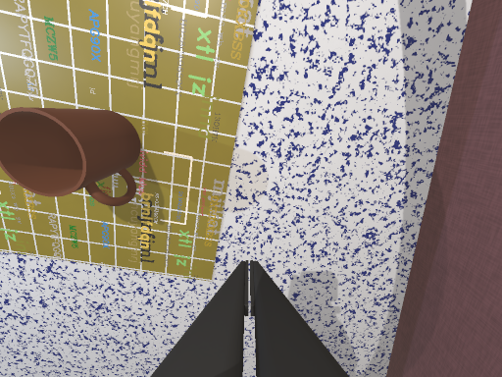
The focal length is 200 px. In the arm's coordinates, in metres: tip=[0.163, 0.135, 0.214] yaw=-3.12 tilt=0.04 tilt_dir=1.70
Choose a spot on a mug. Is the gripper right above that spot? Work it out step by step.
Mug: pixel (58, 156)
Spot straight below the gripper: (248, 163)
Offset right in the picture: about -0.217 m
Offset up in the picture: about 0.019 m
Picture right, in the arm's axes = (cos(yaw), sin(yaw)) = (cos(-3.12), sin(-3.12)) = (-1.000, -0.022)
Picture up, in the arm's axes = (-sin(yaw), cos(yaw)) = (0.022, -1.000)
Move = offset right * picture right + offset up * picture up = -0.217 * (-1.000, -0.022) + 0.019 * (0.022, -1.000) = (0.217, -0.014) m
Target = tip + move = (0.163, 0.135) + (0.217, -0.014) = (0.380, 0.121) m
Distance to move = sqrt(0.217^2 + (-0.014)^2) = 0.217 m
Lined up (within 0.02 m)? 0.217 >= 0.02, so no
